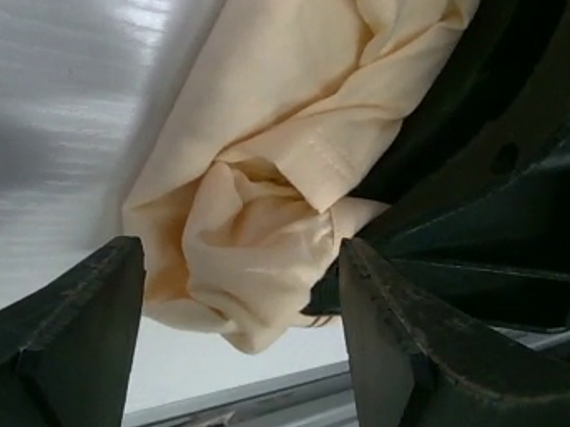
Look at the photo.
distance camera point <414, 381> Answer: 0.075m
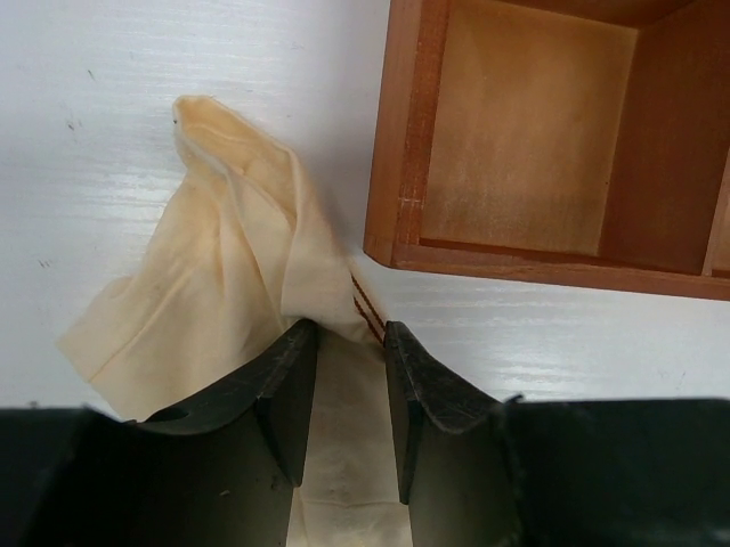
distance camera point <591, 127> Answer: 0.156m
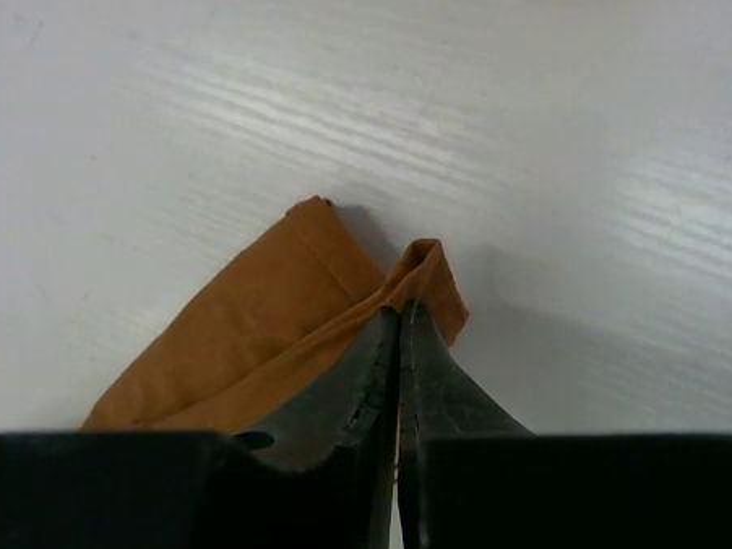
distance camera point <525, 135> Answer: 0.179m
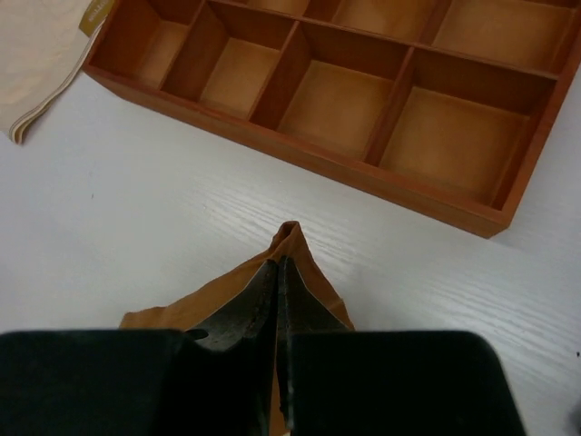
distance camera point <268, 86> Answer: 0.252m
